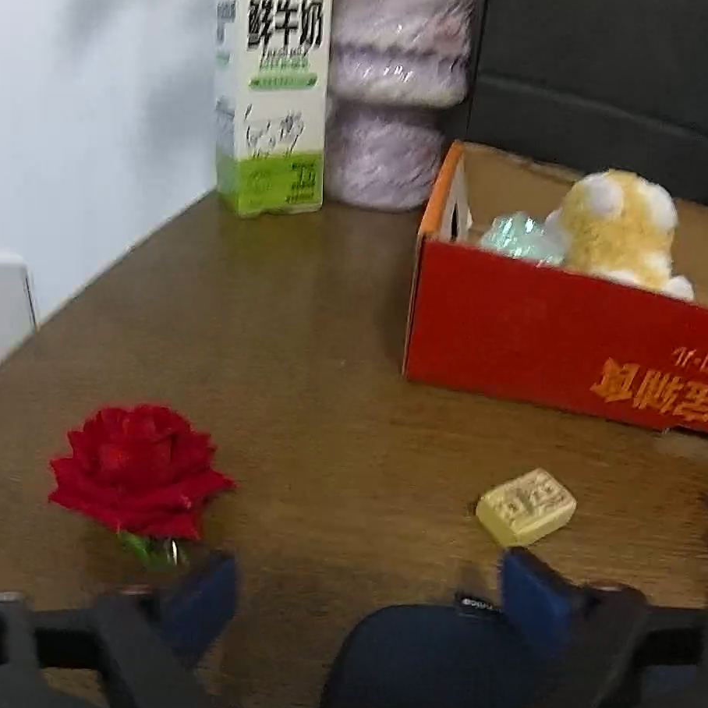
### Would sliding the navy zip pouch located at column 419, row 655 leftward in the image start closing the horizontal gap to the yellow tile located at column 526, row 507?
no

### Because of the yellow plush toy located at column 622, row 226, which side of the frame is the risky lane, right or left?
right

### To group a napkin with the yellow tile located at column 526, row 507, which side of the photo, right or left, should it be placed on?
right

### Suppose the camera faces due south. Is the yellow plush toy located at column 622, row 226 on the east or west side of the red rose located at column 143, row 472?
west

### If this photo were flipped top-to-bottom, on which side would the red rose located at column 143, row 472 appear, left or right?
left

